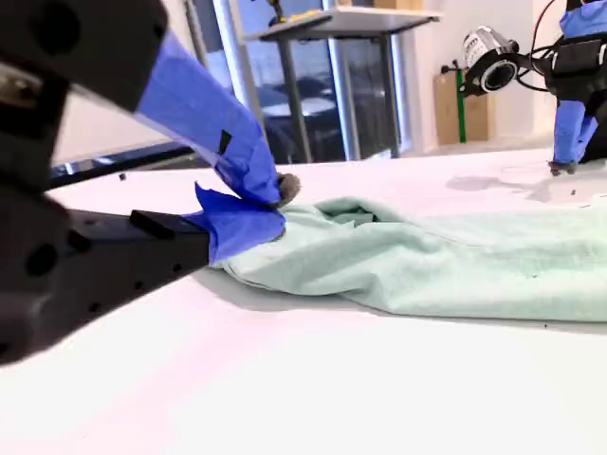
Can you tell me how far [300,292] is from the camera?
167 millimetres

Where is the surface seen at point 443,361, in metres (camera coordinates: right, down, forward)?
(0.042, 0.040, 0.115)

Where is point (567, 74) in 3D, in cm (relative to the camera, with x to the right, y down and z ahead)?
(15.8, -9.6, 22.4)

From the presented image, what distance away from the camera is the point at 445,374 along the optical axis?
110 millimetres

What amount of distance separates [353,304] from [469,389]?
5.9cm

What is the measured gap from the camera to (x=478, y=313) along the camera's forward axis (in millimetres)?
131

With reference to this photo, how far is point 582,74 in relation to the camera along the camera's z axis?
21.9cm

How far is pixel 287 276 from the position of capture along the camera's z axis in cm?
17.1

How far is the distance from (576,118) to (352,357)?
21.3 cm

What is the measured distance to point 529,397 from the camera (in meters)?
0.097

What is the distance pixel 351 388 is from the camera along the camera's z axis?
0.364 feet

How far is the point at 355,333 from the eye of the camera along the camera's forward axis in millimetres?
136

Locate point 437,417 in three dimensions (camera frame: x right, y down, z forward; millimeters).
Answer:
(34, 48, 96)

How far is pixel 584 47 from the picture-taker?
0.217m
